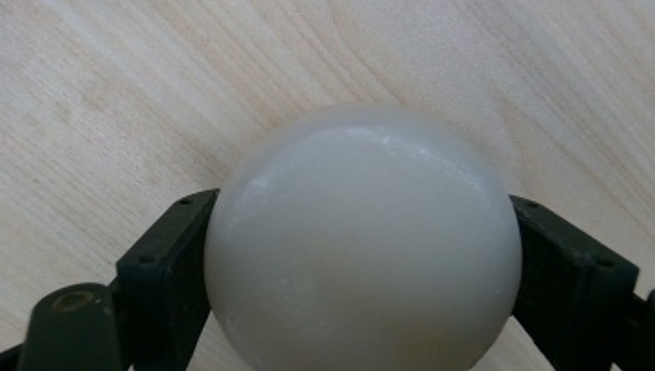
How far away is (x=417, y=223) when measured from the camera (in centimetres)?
7.3

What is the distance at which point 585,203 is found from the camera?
0.125 m

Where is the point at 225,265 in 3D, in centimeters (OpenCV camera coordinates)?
(-2.0, 1.6, 7.7)

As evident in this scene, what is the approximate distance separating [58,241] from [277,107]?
0.078 metres

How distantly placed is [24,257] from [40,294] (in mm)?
13

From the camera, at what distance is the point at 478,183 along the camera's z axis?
0.075 meters

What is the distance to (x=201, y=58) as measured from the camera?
10.8 centimetres

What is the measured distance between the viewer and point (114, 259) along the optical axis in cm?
11.9

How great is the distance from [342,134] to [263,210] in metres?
0.020

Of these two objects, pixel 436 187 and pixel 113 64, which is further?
pixel 113 64

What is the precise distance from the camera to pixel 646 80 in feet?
0.387

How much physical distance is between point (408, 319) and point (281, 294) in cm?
2.5

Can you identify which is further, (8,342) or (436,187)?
(8,342)

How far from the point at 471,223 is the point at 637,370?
0.034 meters

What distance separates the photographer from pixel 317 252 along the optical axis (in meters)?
0.074

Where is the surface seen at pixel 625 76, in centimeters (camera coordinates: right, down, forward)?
(8.7, -3.2, 11.7)

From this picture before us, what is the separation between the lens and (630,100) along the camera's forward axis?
0.119 m

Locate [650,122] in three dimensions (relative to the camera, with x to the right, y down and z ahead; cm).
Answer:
(9.8, -1.9, 12.1)

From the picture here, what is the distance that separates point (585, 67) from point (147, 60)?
12.5cm

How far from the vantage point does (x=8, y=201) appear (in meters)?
0.113

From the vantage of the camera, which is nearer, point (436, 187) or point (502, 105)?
point (436, 187)
